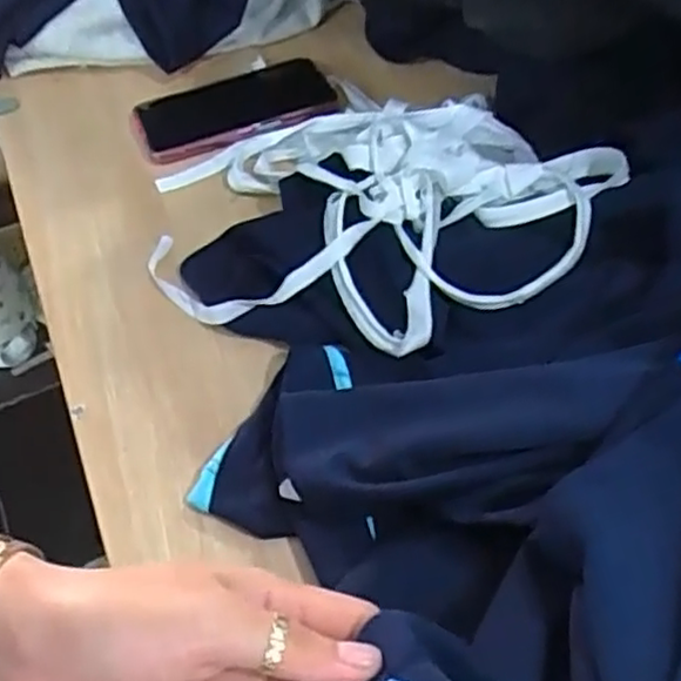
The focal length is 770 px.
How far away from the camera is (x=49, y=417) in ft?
3.01

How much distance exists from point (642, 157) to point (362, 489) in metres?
0.32

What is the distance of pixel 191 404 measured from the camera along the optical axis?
477 millimetres

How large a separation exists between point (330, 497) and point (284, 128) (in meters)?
0.33

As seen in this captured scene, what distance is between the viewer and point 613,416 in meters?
0.35

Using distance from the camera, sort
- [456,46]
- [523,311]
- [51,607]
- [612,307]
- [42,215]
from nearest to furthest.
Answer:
[51,607]
[612,307]
[523,311]
[42,215]
[456,46]

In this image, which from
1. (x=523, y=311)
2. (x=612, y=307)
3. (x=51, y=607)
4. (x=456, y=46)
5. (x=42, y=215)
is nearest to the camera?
(x=51, y=607)

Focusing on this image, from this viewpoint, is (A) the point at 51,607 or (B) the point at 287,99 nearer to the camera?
(A) the point at 51,607

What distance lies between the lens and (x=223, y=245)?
1.737 ft

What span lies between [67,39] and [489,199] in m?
0.40

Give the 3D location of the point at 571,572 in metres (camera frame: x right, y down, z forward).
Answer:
(0.098, 0.098, 0.332)

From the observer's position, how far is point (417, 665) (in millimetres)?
253

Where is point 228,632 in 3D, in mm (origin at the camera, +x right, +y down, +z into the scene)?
(-35, 91, 244)

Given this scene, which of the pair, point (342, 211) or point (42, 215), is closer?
point (342, 211)

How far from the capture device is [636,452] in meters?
0.33

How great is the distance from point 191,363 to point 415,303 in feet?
0.49

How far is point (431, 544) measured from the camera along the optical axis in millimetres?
372

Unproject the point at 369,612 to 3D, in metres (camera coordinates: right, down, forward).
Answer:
(0.010, 0.096, 0.276)

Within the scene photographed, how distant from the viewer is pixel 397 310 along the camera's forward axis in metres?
0.48

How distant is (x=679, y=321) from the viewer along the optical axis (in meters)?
0.39

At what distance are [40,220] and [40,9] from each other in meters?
0.26

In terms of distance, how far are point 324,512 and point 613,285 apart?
213mm
